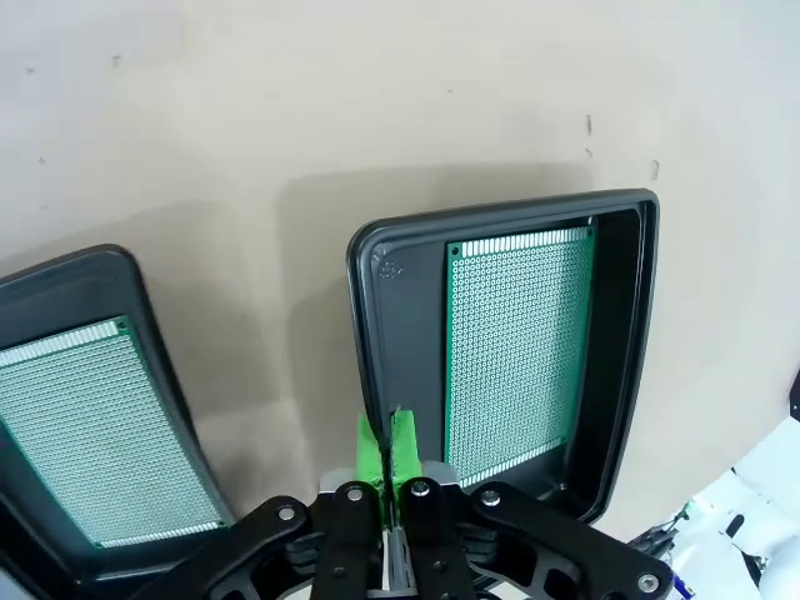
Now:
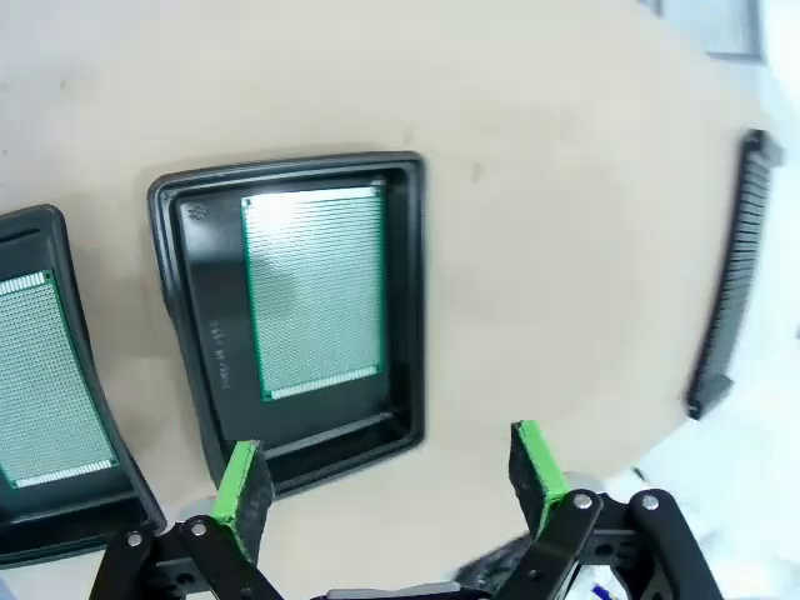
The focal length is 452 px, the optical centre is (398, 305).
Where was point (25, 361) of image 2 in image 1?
[102, 424]
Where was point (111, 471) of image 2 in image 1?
[217, 532]
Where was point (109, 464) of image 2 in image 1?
[215, 525]
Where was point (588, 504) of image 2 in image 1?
on the gripper
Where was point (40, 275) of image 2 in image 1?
[111, 325]
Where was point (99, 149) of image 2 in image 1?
[181, 151]
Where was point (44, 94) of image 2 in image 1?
[91, 77]
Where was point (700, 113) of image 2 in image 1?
out of view
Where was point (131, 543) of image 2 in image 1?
on the gripper
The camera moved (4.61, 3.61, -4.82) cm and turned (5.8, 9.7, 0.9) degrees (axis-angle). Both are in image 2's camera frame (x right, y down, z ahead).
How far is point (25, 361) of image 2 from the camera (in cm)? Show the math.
Same point in image 1: (102, 424)
Lens distortion: too large to triangulate
Depth by eye ≈ 17.3 cm
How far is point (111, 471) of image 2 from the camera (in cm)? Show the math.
Same point in image 1: (217, 532)
Lens distortion: too large to triangulate
Depth by eye ≈ 21.3 cm
